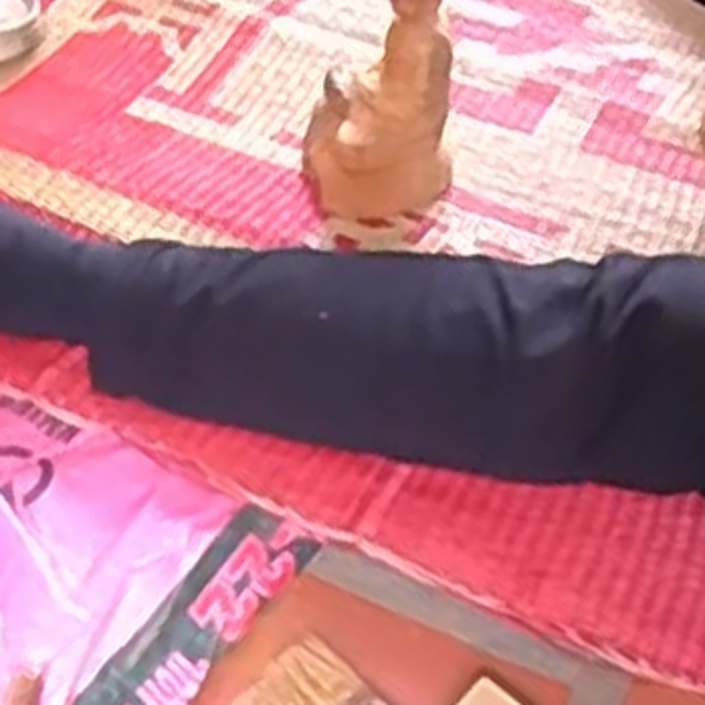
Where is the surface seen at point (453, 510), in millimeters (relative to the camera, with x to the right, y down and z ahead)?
(48, 74, 683)

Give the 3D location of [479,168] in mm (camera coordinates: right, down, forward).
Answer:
(81, -116, 888)

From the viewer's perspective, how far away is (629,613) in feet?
2.108

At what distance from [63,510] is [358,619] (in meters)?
0.146

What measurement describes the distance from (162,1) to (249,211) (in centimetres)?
27.4

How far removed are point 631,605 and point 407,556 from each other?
103mm

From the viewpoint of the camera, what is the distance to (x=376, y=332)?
66.6 cm

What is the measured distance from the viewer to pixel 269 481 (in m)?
0.691

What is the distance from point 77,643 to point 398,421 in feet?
0.561

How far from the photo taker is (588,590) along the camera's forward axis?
2.135 feet

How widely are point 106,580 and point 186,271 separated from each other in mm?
153

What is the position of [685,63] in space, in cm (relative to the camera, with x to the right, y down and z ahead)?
(23.8, -20.5, 98.1)

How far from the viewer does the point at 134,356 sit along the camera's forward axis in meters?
0.701

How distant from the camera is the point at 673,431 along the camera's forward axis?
646 millimetres

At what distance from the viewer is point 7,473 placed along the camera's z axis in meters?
0.687

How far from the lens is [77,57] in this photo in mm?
973

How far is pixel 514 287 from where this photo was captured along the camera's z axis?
0.670m
